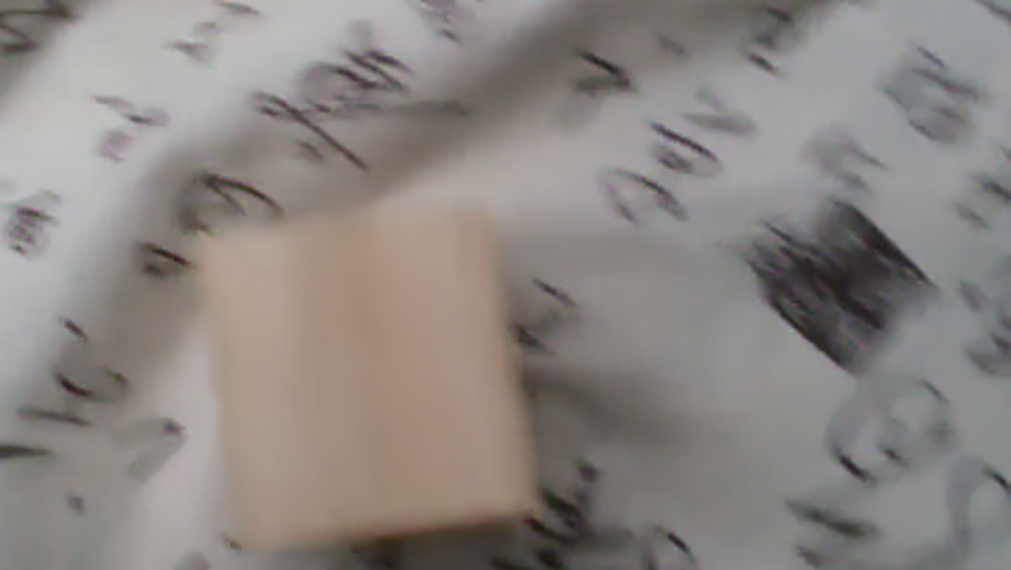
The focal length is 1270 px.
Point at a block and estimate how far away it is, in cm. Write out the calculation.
Pixel: (369, 358)
Endpoints: (345, 218), (391, 538)
Apparent span = sqrt((391 - 345)**2 + (538 - 218)**2) = 323 px
Physical span ~ 6.2 cm
Distance from the camera = focal length * physical span / apparent span = 1270 * 6.2 / 323 = 24.4 cm
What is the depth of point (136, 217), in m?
0.296
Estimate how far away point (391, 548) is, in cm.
29.6
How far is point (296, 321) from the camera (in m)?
0.244
